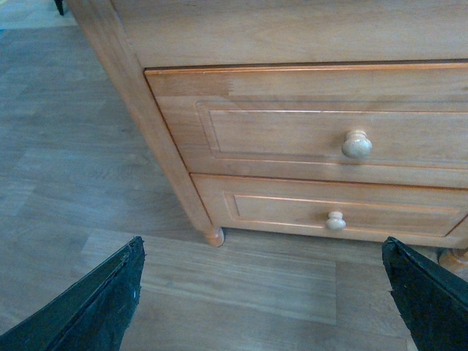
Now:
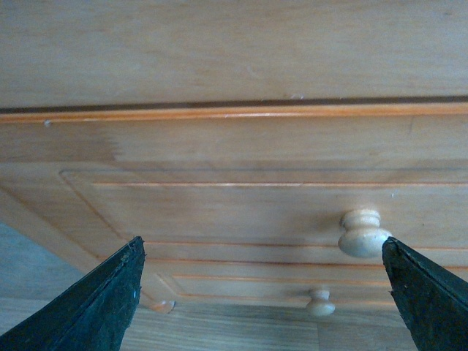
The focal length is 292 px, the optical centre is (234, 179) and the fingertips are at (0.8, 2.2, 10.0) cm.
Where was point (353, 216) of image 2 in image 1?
[350, 133]
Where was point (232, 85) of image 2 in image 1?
[290, 55]
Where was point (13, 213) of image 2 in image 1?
[156, 134]
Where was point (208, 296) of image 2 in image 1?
[254, 221]
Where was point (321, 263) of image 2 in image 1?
[335, 181]
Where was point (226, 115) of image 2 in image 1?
[286, 69]
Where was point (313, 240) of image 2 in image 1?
[329, 157]
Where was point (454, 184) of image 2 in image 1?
[403, 112]
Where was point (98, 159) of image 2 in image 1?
[219, 94]
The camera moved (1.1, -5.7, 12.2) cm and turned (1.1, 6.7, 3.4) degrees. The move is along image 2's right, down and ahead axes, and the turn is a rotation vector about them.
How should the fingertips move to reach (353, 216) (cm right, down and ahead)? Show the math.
Match in image 1: (350, 133)
Lens distortion: small
With the camera's turn undone = (350, 133) rotated by (-1.1, -6.7, -3.4) degrees = (309, 135)
Disparity in y = 135 - 216 = -81 px
Pixels from centre = 135 - 179 = -44 px
Depth = (focal length * move down - pixels from centre * move ahead) / disparity = (292 * (-5.7) - (-44) * 12.2) / (-81) = (-1664.4 - (-536.8)) / (-81) = -1127.6 / (-81) = 13.9 cm
Right of the camera = (x - centre x) * depth / focal length = (353 - 234) * 13.9 / 292 = 5.7 cm
Down from the camera = (y - centre y) * depth / focal length = (216 - 179) * 13.9 / 292 = 1.8 cm
Offset = (right, down, depth) - fingertips = (5.7, 1.8, 13.9) - (0.8, 2.2, 10.0) = (4.9, -0.4, 3.9) cm
Between the fingers? no
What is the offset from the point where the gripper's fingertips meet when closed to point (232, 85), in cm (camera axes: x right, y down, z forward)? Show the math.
Match in image 1: (290, 55)
Lens distortion: small
With the camera's turn undone = (290, 55) rotated by (-1.1, -6.7, -3.4) degrees = (248, 61)
Disparity in y = 61 - 85 = -24 px
Pixels from centre = 61 - 179 = -118 px
Depth = (focal length * move down - pixels from centre * move ahead) / disparity = (292 * (-5.7) - (-118) * 12.2) / (-24) = (-1664.4 - (-1439.6)) / (-24) = -224.8 / (-24) = 9.4 cm
Right of the camera = (x - centre x) * depth / focal length = (232 - 234) * 9.4 / 292 = -0.1 cm
Down from the camera = (y - centre y) * depth / focal length = (85 - 179) * 9.4 / 292 = -3.0 cm
Offset = (right, down, depth) - fingertips = (-0.1, -3.0, 9.4) - (0.8, 2.2, 10.0) = (-0.9, -5.2, -0.6) cm
Between the fingers? no
